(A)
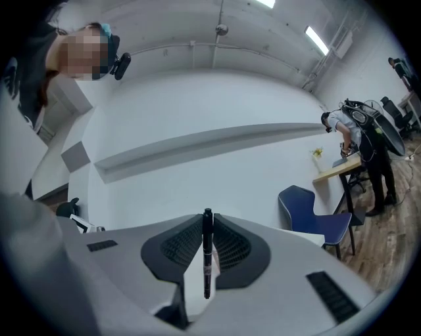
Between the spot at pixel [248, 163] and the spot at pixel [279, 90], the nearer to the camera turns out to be the spot at pixel [248, 163].
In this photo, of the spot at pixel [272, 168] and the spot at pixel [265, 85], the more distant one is the spot at pixel [265, 85].
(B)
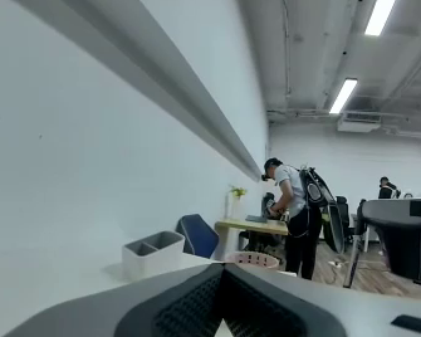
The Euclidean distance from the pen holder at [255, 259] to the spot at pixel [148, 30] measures 0.77 meters.
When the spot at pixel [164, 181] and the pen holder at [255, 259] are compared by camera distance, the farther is the spot at pixel [164, 181].
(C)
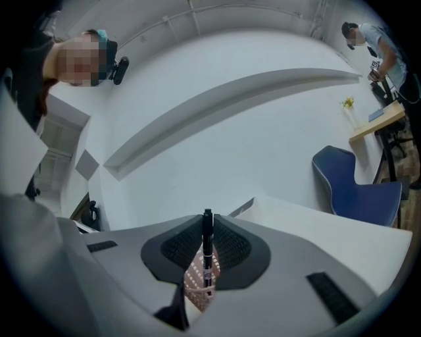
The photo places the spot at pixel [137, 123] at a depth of 0.62 meters.
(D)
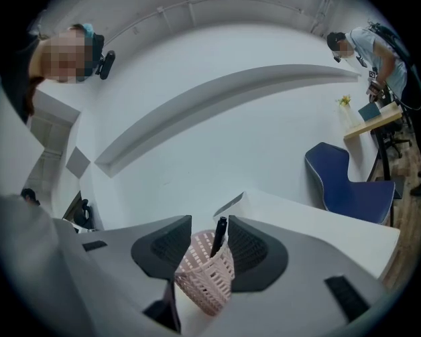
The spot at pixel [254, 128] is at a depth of 0.64 meters.
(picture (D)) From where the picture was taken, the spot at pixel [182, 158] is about 0.67 meters away.
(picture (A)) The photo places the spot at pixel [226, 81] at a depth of 1.25 meters.
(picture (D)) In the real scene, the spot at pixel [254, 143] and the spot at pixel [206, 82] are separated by 0.51 meters, point to point.
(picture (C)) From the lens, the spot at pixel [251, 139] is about 0.62 meters away.
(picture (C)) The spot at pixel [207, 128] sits 0.69 meters from the camera.
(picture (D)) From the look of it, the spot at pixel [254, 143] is 0.63 meters from the camera.
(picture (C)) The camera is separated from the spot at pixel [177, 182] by 0.66 meters.
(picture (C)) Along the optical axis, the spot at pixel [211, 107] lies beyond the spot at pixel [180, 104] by 0.13 meters.
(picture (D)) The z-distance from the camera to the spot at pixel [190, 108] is 0.70 meters.
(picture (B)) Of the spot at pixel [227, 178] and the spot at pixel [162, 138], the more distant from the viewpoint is the spot at pixel [227, 178].
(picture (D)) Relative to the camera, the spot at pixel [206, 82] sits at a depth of 0.53 meters.
